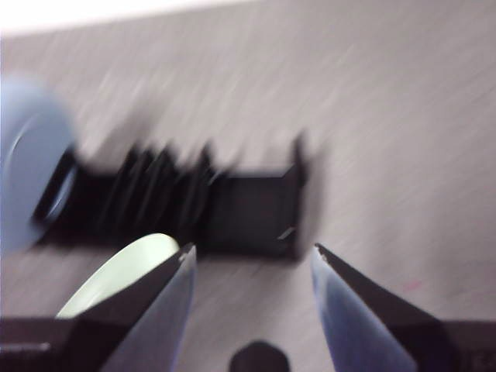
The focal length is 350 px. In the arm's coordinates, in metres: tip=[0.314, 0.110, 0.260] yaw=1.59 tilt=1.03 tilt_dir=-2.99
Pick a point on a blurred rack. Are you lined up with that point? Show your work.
Blurred rack: pixel (248, 204)
Going straight down, the gripper lands at: (306, 368)
Error right in the image ~ -0.055 m
Error up in the image ~ 0.177 m
Image right, in the arm's axes = (cos(yaw), sin(yaw)) = (cos(1.59), sin(1.59)) = (-0.019, 1.000)
Image up, in the arm's axes = (-sin(yaw), cos(yaw)) = (-1.000, -0.019)
Move = error right * image right + error up * image up = -0.055 * (-0.019, 1.000) + 0.177 * (-1.000, -0.019) = (-0.176, -0.058) m
Goal = tip + move = (0.314, 0.110) + (-0.176, -0.058) = (0.138, 0.052) m
Distance to move = sqrt((-0.176)**2 + (-0.058)**2) = 0.185 m
Lined up (within 0.02 m)? 0.185 >= 0.02, so no
